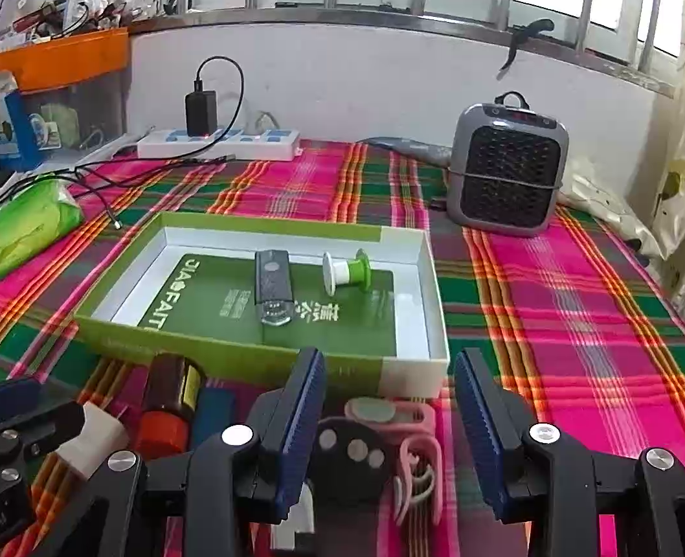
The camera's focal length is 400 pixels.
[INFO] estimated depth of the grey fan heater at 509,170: 35.1cm
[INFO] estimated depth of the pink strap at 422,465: 18.2cm
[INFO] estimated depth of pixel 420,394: 22.6cm
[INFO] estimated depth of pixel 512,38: 49.6cm
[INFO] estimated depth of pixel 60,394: 20.9cm
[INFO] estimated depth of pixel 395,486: 17.1cm
